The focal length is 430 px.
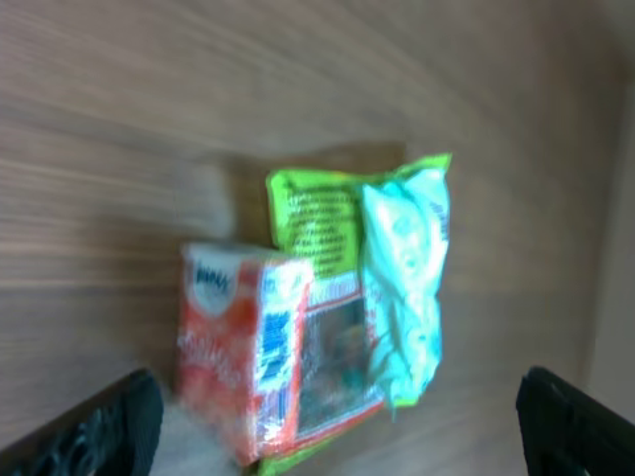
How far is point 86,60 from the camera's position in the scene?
153mm

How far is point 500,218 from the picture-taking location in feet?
1.312

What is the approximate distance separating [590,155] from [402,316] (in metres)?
0.544

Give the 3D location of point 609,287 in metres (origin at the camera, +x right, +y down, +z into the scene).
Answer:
(0.507, 0.086, 0.712)

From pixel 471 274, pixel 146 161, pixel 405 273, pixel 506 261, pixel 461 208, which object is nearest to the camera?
pixel 146 161

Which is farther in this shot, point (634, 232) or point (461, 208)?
point (634, 232)

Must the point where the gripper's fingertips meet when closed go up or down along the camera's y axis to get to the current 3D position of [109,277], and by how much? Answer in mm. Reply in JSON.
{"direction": "up", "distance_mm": 19}

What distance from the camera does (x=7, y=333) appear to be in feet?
0.479

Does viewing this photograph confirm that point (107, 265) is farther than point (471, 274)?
No

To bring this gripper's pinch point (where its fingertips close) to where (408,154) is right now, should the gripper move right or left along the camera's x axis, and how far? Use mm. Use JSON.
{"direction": "right", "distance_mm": 57}

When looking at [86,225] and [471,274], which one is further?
[471,274]

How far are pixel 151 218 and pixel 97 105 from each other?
4.5 cm

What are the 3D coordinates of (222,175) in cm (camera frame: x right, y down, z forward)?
(-4.2, -2.8, 19.4)

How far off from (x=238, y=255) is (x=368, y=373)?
11.8 centimetres

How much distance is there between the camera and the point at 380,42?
25.5 cm

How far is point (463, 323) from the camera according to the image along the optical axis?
1.218ft

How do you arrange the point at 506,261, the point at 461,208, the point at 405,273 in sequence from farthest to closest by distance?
the point at 506,261 > the point at 461,208 > the point at 405,273

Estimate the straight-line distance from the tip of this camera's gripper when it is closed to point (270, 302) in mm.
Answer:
59

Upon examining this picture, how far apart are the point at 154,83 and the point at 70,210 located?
0.057 meters

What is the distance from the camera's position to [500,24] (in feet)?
1.177

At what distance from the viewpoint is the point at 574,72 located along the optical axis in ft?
1.651

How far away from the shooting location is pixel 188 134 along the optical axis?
181 mm

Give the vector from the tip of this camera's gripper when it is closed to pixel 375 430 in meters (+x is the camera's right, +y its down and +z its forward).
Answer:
(0.036, 0.100, 0.202)

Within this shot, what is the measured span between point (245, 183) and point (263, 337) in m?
0.081

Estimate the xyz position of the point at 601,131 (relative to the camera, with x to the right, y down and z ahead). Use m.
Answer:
(0.427, -0.160, 0.618)

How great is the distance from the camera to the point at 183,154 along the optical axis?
180mm

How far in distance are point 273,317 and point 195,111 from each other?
0.093m
